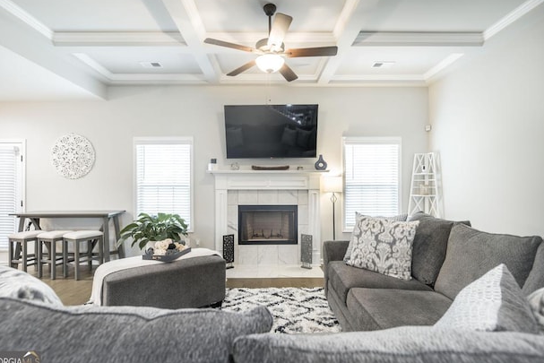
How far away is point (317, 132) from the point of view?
4.70 meters

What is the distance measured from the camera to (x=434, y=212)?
4.60 metres

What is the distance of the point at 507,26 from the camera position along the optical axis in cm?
298

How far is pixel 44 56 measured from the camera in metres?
3.29

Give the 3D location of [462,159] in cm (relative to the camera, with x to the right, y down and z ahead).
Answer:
(258, -30, 395)

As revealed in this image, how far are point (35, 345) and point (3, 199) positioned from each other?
5614 millimetres

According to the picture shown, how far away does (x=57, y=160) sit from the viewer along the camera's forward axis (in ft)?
15.2

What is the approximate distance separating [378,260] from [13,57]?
4.10 m

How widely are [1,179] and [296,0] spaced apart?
17.2ft

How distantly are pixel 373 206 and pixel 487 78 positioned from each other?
7.52ft

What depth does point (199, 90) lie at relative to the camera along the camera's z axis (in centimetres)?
467

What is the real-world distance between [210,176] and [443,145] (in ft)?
11.9

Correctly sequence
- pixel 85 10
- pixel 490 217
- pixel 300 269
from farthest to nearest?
pixel 300 269 > pixel 490 217 > pixel 85 10

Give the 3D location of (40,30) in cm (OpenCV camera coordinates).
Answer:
(-247, -162, 309)

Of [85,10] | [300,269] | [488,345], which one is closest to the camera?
[488,345]

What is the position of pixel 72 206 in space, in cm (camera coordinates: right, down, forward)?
(-320, 40, 465)

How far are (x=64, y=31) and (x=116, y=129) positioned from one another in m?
1.69

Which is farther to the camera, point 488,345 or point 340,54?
point 340,54

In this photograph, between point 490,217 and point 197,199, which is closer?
point 490,217

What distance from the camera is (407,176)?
4776 mm

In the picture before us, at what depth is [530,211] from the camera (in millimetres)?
2916

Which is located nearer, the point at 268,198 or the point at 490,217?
the point at 490,217

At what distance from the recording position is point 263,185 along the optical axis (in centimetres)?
458
